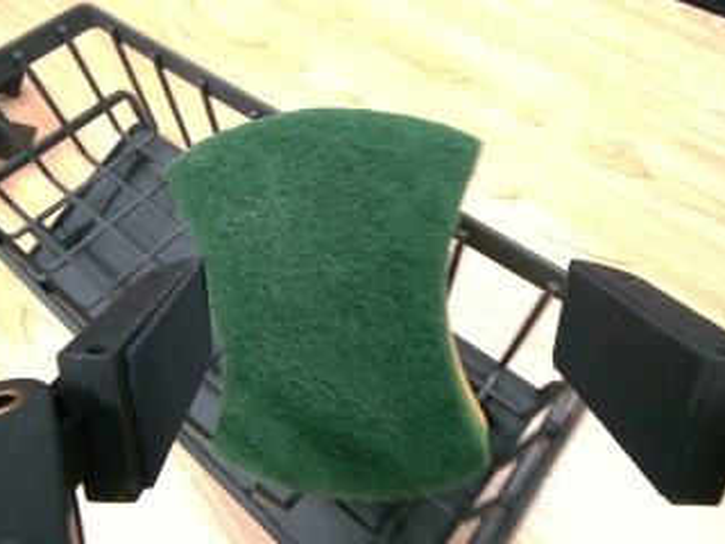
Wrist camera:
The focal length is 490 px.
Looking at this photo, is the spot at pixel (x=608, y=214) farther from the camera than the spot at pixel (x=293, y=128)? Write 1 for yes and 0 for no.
1

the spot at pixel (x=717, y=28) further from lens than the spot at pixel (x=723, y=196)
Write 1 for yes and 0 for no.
1

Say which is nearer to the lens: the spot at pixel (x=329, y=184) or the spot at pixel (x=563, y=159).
the spot at pixel (x=329, y=184)

